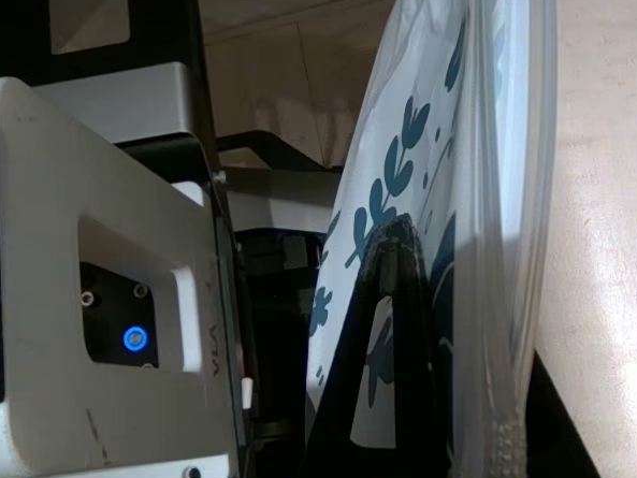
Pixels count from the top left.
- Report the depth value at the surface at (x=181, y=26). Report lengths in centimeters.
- 50.0 cm
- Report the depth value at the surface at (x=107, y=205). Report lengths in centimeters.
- 31.3 cm
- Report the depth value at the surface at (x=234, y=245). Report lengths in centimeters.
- 52.5 cm
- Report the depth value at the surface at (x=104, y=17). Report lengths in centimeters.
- 51.6 cm
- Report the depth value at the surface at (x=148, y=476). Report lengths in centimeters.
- 43.6 cm
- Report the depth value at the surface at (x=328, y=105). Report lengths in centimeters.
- 114.0 cm
